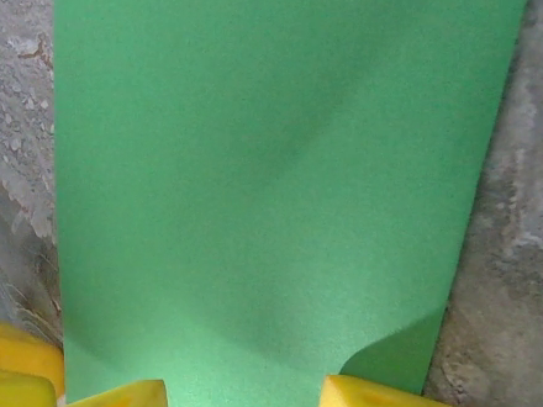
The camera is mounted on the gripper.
closer one (the surface at [374, 115], the surface at [214, 209]) ... surface at [374, 115]
far object the surface at [156, 38] vs the surface at [486, 320] ... surface at [156, 38]
lens-to-surface at [348, 287] distance (cm) ... 8.5
camera-to-surface at [443, 342] distance (cm) ... 7.8
the surface at [436, 236] depth value (cm) ... 7.5
the surface at [214, 209] to the surface at [374, 115] straight line (cm) ... 3.9
